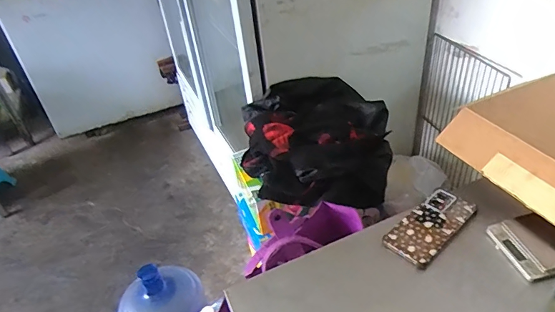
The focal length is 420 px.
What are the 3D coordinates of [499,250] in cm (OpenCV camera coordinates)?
(34.8, 14.8, 66.1)

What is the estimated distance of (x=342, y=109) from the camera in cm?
106.9

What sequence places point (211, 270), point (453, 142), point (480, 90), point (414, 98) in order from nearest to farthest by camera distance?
point (453, 142)
point (480, 90)
point (414, 98)
point (211, 270)

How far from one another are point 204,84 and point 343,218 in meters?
1.09

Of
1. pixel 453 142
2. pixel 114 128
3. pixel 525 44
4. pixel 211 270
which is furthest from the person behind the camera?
pixel 114 128

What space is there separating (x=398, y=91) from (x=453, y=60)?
0.18 m

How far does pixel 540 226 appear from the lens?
67.3 centimetres

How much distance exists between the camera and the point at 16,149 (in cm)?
224.6

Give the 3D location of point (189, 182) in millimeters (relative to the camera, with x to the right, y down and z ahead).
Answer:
(-468, 143, 2253)

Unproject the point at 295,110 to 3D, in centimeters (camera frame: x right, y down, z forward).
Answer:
(4.4, -11.5, 106.6)

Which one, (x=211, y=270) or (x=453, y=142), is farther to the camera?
(x=211, y=270)

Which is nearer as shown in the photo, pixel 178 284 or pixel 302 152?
pixel 302 152

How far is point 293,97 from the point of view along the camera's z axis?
1073 millimetres

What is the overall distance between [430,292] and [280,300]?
22.2cm

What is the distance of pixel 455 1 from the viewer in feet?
3.71

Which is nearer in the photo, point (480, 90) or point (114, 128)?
point (480, 90)

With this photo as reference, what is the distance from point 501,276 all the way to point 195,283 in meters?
0.85

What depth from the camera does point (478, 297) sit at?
0.61 metres

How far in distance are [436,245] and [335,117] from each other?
464 millimetres

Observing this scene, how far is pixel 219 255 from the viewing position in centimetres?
180.8

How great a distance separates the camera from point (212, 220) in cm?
189.7

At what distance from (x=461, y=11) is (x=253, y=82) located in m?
0.59

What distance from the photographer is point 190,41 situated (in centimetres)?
170.8
